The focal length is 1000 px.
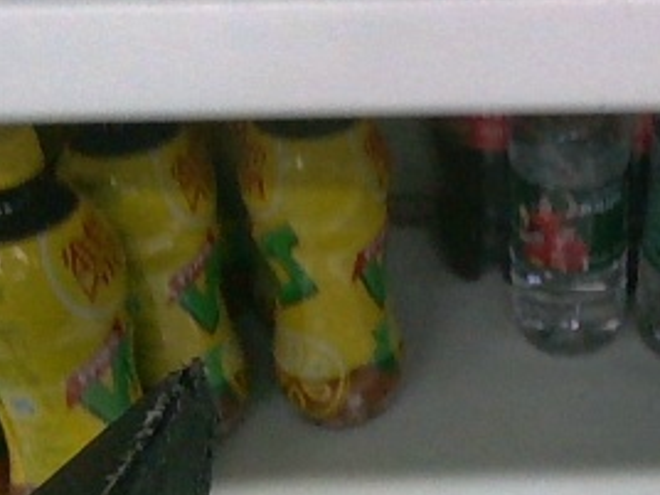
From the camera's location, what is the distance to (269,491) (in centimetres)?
49.2

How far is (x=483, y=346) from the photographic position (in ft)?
1.824

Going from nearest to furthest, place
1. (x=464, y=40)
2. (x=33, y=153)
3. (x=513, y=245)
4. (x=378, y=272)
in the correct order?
(x=464, y=40), (x=33, y=153), (x=378, y=272), (x=513, y=245)

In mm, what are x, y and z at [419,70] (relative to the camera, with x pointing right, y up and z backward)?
(22, 43, -239)

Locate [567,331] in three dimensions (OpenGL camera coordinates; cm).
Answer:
(12.9, -4.6, -53.8)

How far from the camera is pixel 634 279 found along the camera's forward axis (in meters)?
0.558

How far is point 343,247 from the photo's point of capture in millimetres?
452

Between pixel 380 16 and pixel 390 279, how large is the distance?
38.8 cm

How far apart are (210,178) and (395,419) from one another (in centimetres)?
15.9

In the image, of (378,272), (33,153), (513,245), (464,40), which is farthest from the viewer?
(513,245)

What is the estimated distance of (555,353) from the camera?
0.544 meters

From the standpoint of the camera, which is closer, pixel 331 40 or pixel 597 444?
pixel 331 40

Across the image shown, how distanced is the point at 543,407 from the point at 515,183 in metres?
0.117

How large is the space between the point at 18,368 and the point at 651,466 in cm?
28.1

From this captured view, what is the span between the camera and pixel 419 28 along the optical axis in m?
0.234

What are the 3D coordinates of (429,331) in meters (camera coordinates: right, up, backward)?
(0.057, -0.047, -0.573)

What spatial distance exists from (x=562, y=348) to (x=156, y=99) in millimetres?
346

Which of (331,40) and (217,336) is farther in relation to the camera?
(217,336)

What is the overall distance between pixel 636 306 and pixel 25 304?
322 mm

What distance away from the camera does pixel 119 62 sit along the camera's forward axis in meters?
0.250

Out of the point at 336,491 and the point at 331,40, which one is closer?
the point at 331,40

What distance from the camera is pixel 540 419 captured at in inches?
19.90

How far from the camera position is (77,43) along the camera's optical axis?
0.817 ft
